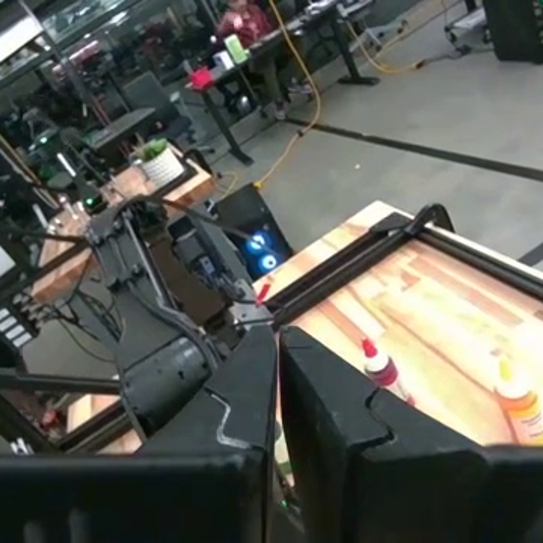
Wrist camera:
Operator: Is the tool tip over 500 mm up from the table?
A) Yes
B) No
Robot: B
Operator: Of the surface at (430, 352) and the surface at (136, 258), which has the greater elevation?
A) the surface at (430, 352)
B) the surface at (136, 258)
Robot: B
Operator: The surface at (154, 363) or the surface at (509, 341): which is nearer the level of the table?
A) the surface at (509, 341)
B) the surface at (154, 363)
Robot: A
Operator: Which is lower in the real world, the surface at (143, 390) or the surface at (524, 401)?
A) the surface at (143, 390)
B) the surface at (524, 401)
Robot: B
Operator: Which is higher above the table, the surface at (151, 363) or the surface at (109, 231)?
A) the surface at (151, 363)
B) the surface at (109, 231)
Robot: B
